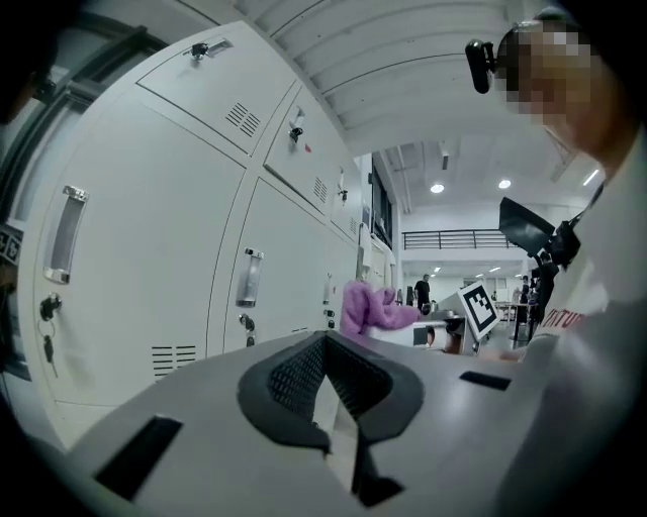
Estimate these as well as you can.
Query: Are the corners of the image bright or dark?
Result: Dark, nearly black
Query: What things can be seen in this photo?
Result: White lockers with keys, a purple cloth, a black gripper, a black-and-white square marker, a person with a blurred face, and ceiling lights.
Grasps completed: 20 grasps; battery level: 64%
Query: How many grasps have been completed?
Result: 20 grasps
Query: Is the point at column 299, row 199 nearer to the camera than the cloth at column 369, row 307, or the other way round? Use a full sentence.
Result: Checking the cloth at column 369, row 307 against the point at column 299, row 199, the one with less depth is the cloth at column 369, row 307.
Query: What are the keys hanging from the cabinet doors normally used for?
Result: Locking and unlocking the doors
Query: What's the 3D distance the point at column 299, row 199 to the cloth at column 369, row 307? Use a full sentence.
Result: The distance from the point at column 299, row 199 to the cloth at column 369, row 307 is 34.2 cm.
